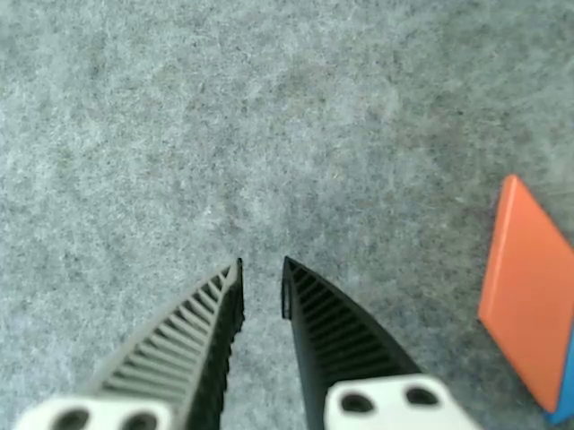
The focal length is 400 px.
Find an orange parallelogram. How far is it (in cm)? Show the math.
Position in the image: (529, 313)
Edges: (526, 186), (526, 385)
Size in pixels = 385 - 186 = 199 px
Physical size ≈ 6.4 cm
Distance = focal length · physical size / size in pixels = 400 · 6.4 / 199 = 12.9 cm
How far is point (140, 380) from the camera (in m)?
0.082
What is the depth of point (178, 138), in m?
0.167
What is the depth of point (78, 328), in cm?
17.2
